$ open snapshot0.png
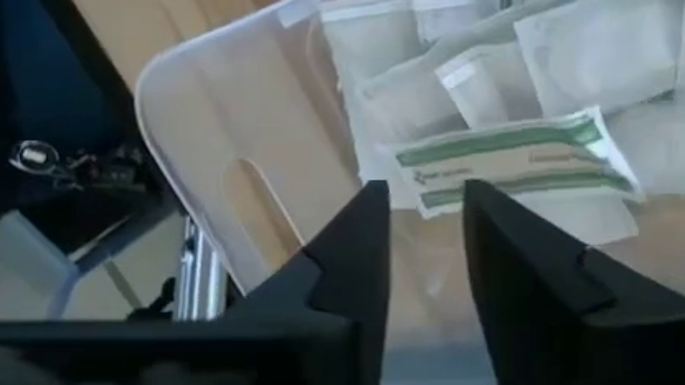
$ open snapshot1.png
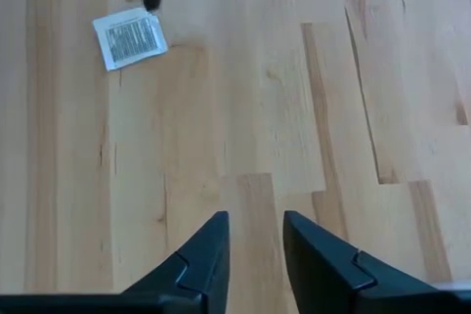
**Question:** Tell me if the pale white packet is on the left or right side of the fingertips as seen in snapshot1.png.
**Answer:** Left.

